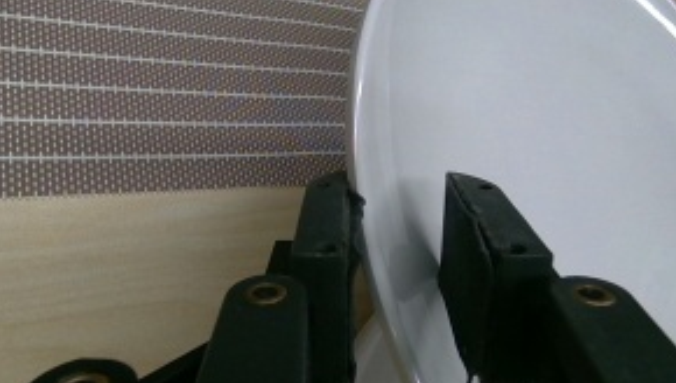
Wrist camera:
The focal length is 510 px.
Checking: how far is the spot at pixel (576, 176) from the spot at pixel (437, 61) in mm? Just the number. 71
Need depth of the spot at pixel (576, 176) from the camera. Give it in mm. Just the number. 182
What's the length of the vector from the spot at pixel (460, 155) to the spot at pixel (3, 50) in mm? Just the number. 147
